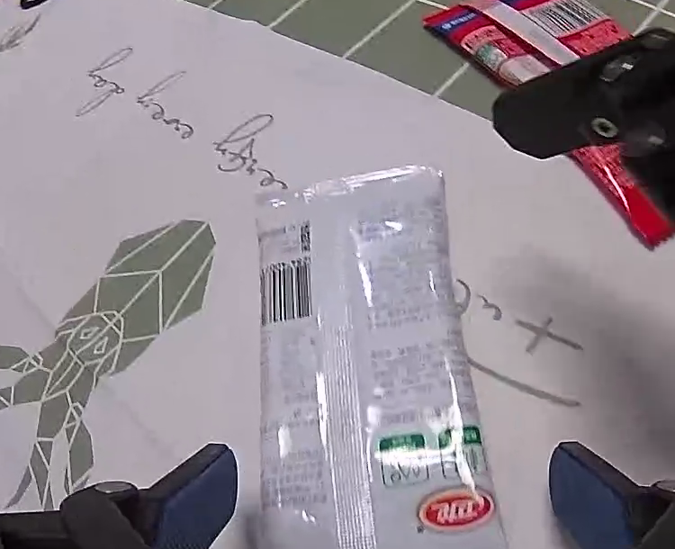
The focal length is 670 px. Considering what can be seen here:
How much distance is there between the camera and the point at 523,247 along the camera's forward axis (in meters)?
0.20

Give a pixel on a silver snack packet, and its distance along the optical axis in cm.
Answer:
(372, 380), 18.4 cm

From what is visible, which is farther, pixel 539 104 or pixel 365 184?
pixel 365 184

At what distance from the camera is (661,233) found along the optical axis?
19.0 cm

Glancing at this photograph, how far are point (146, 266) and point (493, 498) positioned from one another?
0.14 meters

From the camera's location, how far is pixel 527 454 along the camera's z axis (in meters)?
0.17

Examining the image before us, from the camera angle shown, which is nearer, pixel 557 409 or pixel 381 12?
pixel 557 409

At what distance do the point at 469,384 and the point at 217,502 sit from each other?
0.258 ft

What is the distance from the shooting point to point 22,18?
374 mm

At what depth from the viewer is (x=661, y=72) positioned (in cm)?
10.0

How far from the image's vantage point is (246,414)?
193 millimetres

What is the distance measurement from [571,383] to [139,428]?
0.424ft

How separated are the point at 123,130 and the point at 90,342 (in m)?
0.10

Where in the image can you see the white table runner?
[48,200]

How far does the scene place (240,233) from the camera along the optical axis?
23.0 centimetres

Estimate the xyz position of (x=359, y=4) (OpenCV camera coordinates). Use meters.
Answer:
(0.008, -0.122, 0.288)

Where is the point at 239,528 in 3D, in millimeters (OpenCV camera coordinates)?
(-28, 69, 174)

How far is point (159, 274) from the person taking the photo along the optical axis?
22.9cm

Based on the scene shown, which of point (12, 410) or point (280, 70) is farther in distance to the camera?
point (280, 70)
